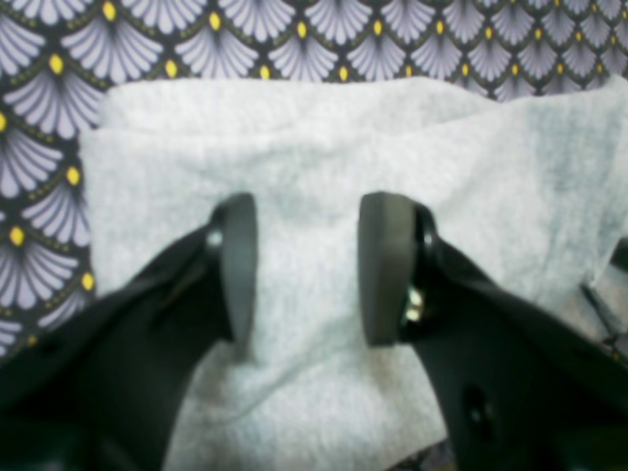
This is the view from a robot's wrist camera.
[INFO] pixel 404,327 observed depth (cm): 9.3
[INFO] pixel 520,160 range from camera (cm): 14.7
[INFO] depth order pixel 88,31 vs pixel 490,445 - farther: pixel 88,31
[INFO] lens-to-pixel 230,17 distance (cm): 14.7
